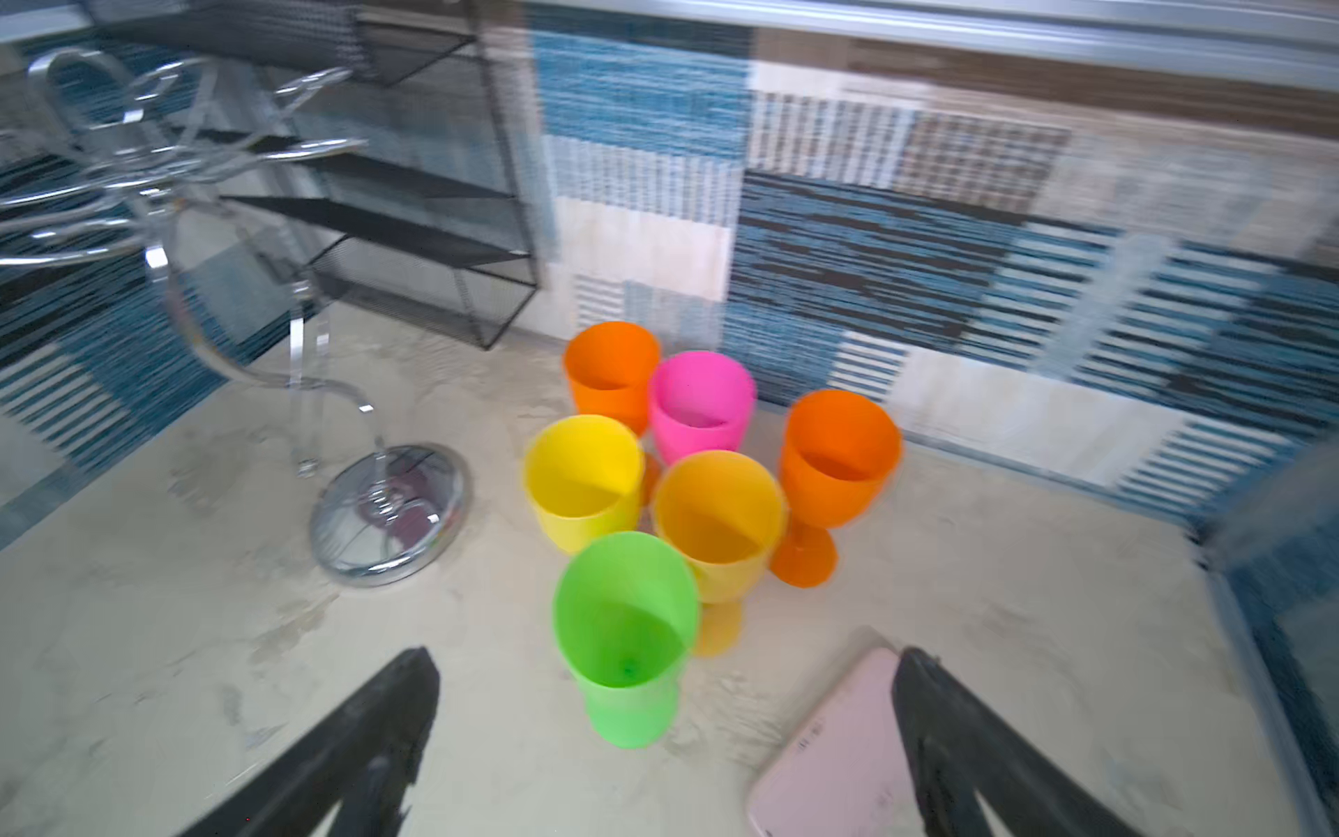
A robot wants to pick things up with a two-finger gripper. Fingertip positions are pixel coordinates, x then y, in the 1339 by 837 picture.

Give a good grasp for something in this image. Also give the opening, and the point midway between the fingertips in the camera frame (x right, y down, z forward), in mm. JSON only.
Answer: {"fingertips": [[635, 520], [723, 611]], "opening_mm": 83, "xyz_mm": [9, 92, 311]}

